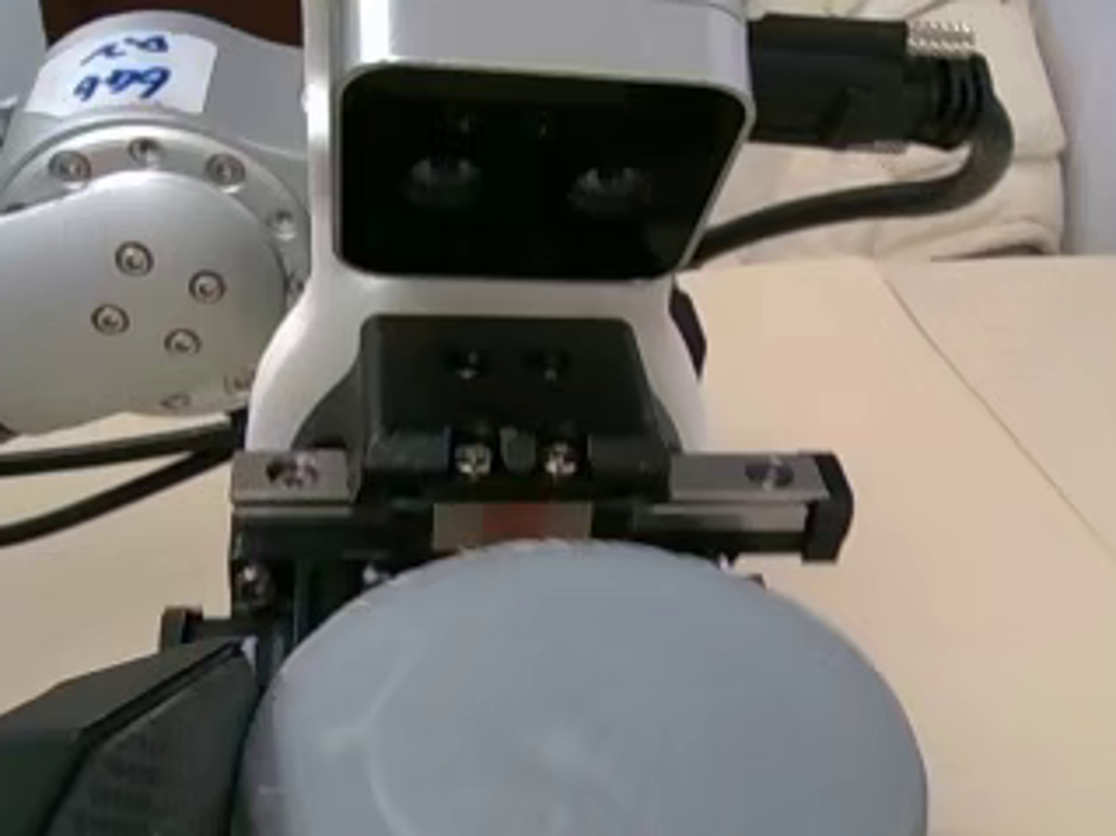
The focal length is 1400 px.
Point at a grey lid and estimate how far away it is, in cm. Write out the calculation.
Position in the image: (537, 718)
Opposite edges: (243, 823), (925, 823)
Size in the image = 925 - 243 = 682 px
Actual size: about 4.6 cm
Distance = focal length * actual size / size in the image = 1400 * 4.6 / 682 = 9.4 cm
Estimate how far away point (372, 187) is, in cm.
14.8
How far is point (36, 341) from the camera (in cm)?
22.8
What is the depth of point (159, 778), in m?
0.079
